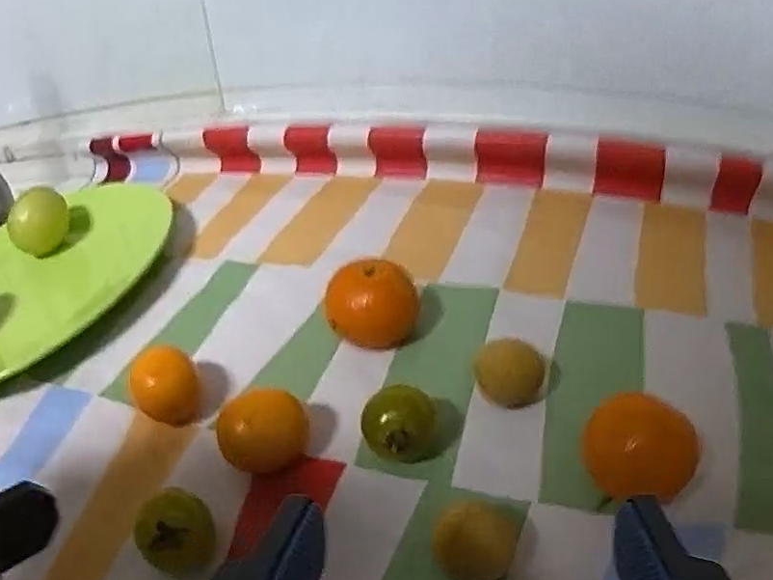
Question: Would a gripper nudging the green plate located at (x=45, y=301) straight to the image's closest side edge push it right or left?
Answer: left

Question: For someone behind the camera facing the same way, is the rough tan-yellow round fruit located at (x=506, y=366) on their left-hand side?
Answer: no

